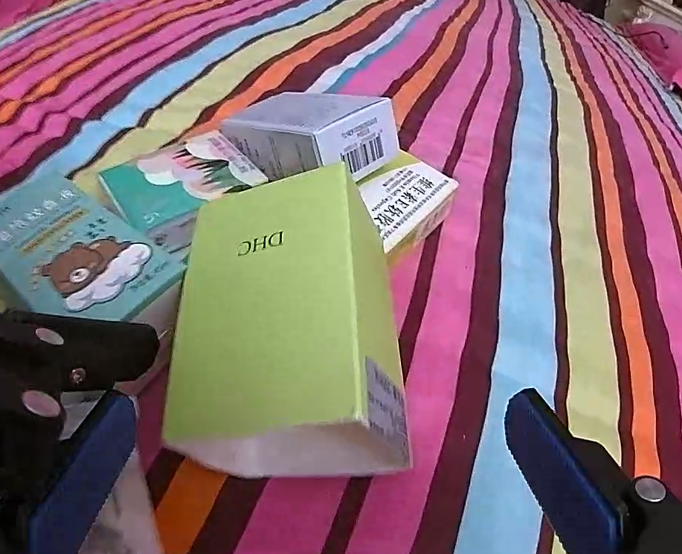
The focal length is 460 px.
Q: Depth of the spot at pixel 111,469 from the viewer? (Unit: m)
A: Roughly 0.085 metres from the viewpoint.
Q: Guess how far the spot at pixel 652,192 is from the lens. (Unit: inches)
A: 12.4 inches or so.
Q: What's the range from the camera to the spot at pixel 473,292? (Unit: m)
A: Roughly 0.206 metres from the viewpoint.
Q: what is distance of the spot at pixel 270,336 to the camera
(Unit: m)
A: Looks like 0.114 metres.
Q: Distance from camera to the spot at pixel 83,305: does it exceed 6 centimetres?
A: Yes
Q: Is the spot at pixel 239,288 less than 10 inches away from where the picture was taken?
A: Yes
